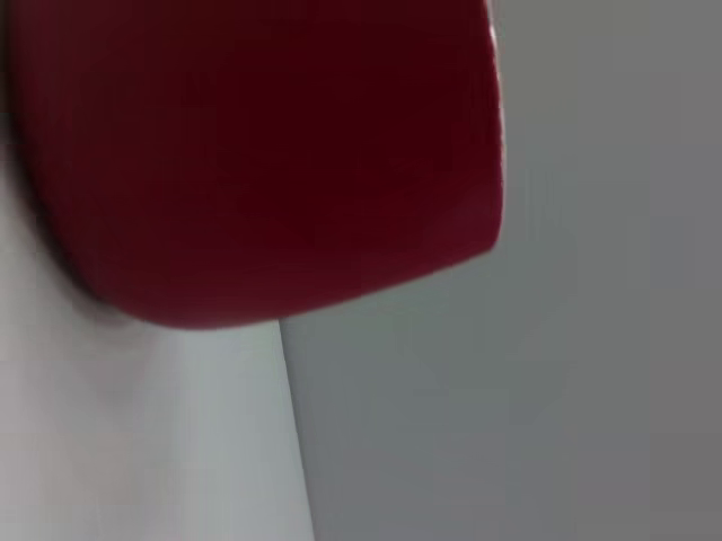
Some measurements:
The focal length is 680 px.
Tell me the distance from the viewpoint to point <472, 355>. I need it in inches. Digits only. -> 13.5
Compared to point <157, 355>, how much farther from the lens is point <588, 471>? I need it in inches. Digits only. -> 7.4
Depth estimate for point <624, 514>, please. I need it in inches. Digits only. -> 13.5
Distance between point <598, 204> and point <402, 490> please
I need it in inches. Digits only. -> 6.8
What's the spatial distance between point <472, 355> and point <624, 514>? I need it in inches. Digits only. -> 4.3
